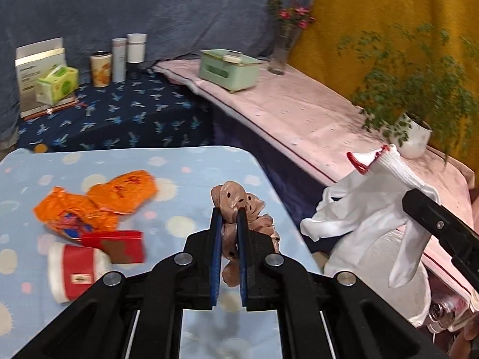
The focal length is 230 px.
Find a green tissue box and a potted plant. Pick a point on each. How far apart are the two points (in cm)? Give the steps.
Green tissue box: at (233, 76), depth ≈ 72.4 cm
Potted plant: at (420, 76), depth ≈ 51.9 cm
Offset across the image ≈ 59.1 cm
Depth offset = 72.4 − 51.9 = 20.5 cm
Total distance = √(offset across the image² + depth offset²) = √(59.1² + 20.5²) = 62.6 cm
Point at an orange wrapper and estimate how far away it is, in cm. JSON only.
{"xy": [126, 192], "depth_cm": 37.2}
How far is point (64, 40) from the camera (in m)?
0.655
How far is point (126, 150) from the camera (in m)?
0.498
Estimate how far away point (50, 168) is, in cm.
39.9
